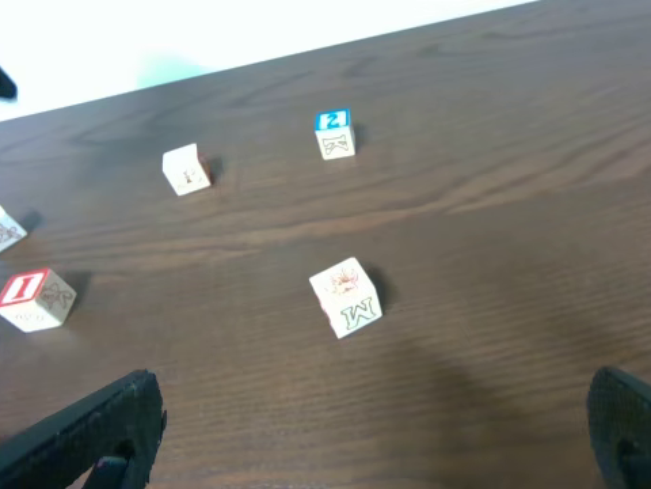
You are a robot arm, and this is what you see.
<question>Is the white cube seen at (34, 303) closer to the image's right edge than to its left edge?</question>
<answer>no</answer>
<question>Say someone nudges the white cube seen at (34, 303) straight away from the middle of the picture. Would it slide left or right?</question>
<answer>left</answer>
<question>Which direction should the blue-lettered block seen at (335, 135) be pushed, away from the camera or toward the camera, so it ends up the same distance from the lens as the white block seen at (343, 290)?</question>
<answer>toward the camera</answer>
